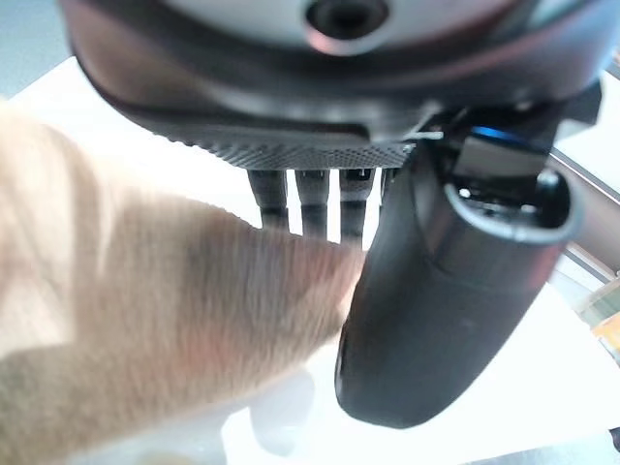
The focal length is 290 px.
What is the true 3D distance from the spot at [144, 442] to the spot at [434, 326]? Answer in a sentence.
The real-world distance between the spot at [144, 442] and the spot at [434, 326] is approximately 118 mm.
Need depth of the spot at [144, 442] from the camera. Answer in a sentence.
From the lens, the spot at [144, 442] is about 110 mm away.
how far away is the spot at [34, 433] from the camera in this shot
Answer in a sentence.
The range from the camera to the spot at [34, 433] is 92 mm.
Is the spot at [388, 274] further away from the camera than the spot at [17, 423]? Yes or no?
No
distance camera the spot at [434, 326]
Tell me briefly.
The depth at the spot at [434, 326] is 60 mm.
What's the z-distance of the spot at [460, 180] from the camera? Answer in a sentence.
The camera sees the spot at [460, 180] at a depth of 52 mm.
